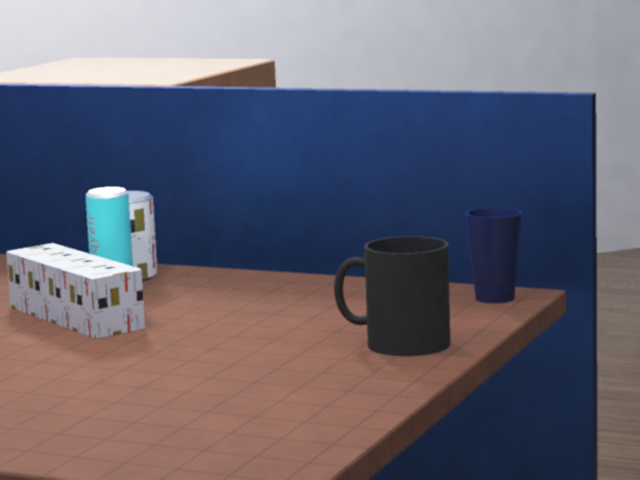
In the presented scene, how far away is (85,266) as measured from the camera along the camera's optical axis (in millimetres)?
1987

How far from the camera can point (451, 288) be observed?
2117 millimetres

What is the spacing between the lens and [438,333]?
6.001ft

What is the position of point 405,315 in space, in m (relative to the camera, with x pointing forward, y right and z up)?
(1.813, 0.091, -0.080)

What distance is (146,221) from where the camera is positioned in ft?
7.240

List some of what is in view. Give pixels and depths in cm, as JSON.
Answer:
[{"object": "can", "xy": [109, 224], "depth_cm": 210.5}, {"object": "box", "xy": [76, 290], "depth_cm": 195.9}]

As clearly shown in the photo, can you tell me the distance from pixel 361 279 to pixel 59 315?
40.5 cm

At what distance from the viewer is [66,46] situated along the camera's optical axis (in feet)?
16.502

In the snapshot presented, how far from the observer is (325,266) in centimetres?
231.4

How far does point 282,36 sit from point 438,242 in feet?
11.400

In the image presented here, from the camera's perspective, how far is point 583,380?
7.199 feet

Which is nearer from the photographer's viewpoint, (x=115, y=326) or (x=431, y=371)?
(x=431, y=371)

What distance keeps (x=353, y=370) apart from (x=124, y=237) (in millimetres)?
461

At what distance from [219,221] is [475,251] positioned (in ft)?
1.553

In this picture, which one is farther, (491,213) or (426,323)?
(491,213)

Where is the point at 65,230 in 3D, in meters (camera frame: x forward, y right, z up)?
(2.477, -0.370, 0.014)

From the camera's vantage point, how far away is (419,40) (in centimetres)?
544.5
